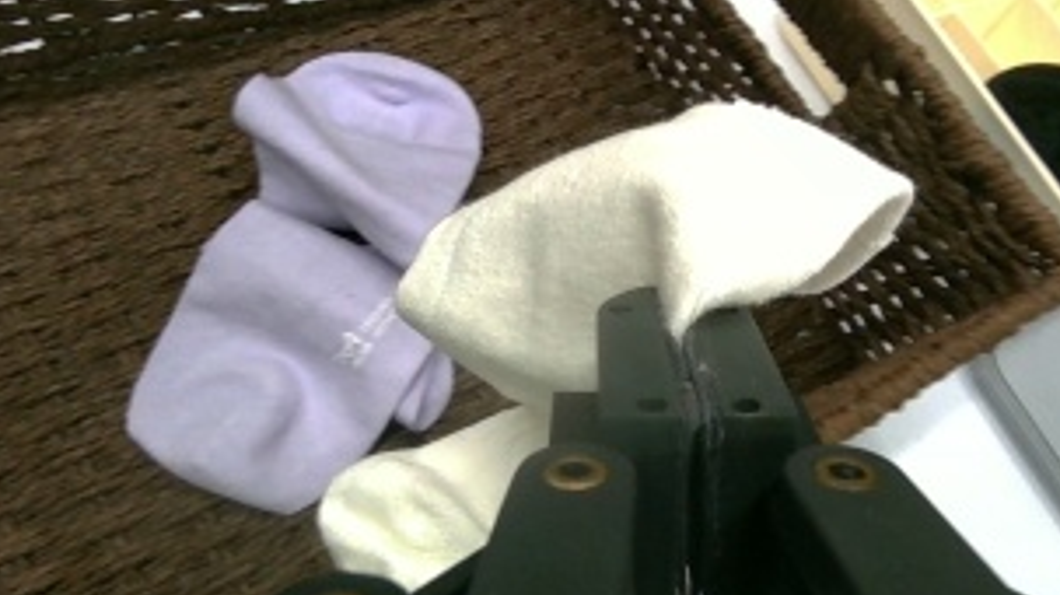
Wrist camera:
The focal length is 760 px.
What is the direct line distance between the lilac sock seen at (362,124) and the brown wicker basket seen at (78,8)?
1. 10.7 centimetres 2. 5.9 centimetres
1. 10.7 centimetres
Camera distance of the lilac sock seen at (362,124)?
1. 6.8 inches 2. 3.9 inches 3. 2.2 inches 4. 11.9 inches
4. 11.9 inches
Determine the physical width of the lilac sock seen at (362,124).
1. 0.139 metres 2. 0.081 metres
2. 0.081 metres
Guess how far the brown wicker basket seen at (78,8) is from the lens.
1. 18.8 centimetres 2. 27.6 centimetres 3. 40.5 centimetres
2. 27.6 centimetres
